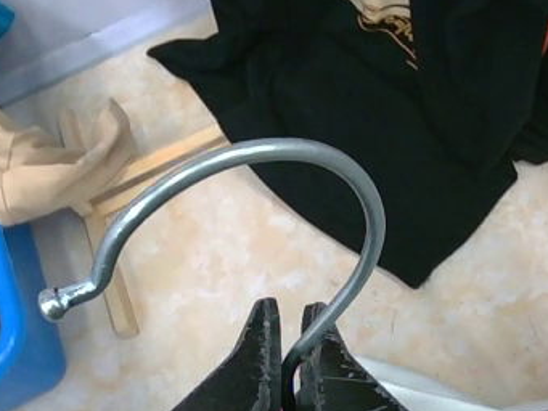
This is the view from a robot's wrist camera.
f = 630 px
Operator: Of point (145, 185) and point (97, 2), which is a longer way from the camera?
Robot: Point (97, 2).
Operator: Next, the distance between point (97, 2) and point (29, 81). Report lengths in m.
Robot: 0.123 meters.
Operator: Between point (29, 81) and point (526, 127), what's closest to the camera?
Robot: Point (526, 127).
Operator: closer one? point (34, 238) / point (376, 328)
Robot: Point (376, 328).
